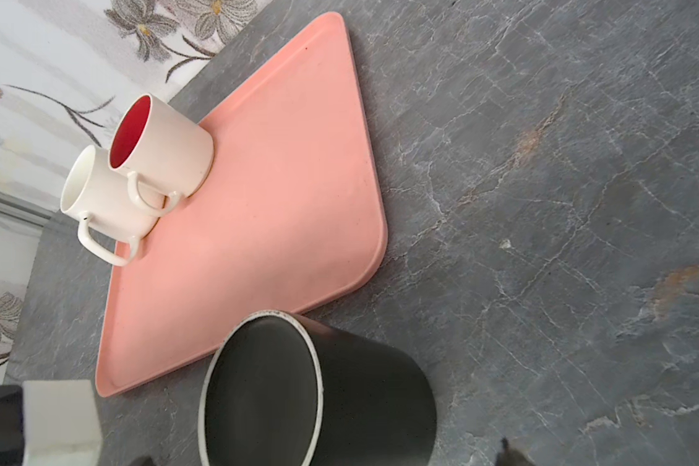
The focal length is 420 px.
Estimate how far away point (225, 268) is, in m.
0.390
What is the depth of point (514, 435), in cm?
20.1
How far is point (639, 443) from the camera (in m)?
0.172
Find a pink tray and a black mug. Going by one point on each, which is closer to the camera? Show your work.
Pink tray: pixel (277, 238), depth ≈ 35.4 cm
Black mug: pixel (318, 403), depth ≈ 16.5 cm
Comparison: 16.5 < 35.4
Answer: black mug
